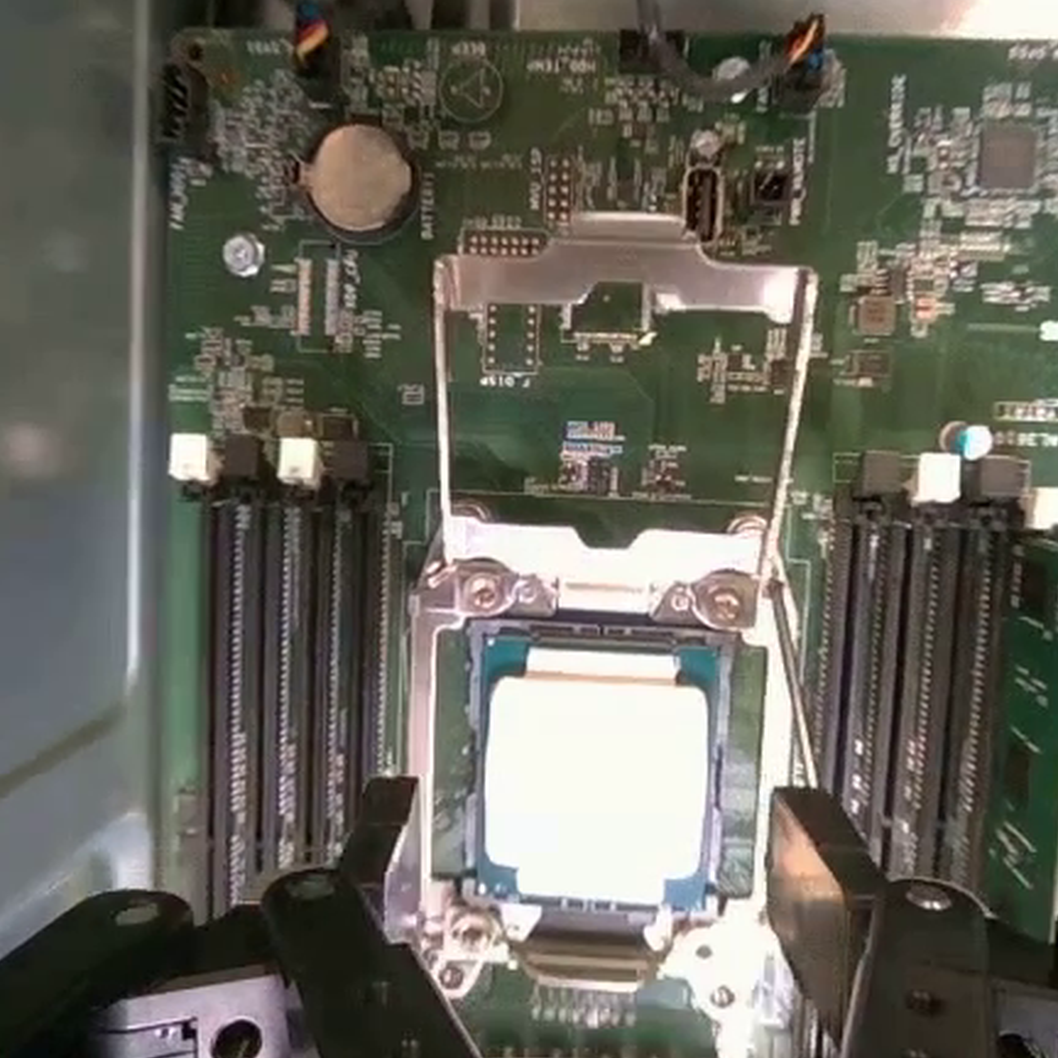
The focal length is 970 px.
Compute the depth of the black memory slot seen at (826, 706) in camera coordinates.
18.9 centimetres

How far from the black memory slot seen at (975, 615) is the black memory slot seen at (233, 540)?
14.4 centimetres

